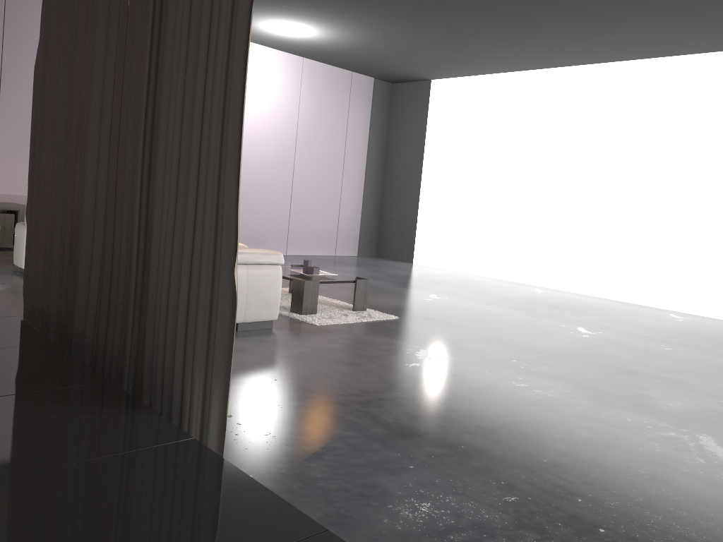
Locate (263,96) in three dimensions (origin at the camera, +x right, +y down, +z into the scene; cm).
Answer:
(-141, -207, 898)

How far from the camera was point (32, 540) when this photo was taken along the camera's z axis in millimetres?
1065

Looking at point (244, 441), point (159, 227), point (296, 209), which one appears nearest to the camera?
point (159, 227)

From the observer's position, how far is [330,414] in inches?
106

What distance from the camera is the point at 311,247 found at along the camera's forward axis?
32.4 ft

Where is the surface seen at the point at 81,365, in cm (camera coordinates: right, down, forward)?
(-93, 42, 207)

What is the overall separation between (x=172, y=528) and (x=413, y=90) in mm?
9838

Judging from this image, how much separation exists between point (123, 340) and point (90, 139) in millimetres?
838

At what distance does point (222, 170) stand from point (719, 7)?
5699 millimetres

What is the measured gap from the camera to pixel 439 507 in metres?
1.96

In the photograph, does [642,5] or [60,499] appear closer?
[60,499]

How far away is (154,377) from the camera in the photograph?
2083 mm

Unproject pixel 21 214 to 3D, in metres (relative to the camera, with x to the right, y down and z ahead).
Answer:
(-3.59, -0.27, 6.61)

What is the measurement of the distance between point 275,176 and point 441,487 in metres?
7.56

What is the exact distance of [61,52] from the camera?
2810mm

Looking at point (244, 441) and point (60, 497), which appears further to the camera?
point (244, 441)

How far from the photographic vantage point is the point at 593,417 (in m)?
3.01

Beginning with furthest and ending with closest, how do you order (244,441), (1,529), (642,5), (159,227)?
(642,5) > (244,441) > (159,227) > (1,529)

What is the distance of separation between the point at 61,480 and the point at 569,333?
15.1 feet

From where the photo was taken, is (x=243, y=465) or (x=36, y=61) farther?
(x=36, y=61)

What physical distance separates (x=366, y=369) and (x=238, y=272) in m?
1.11

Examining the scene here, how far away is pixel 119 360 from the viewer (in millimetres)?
2275

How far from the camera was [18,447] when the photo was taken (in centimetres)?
142
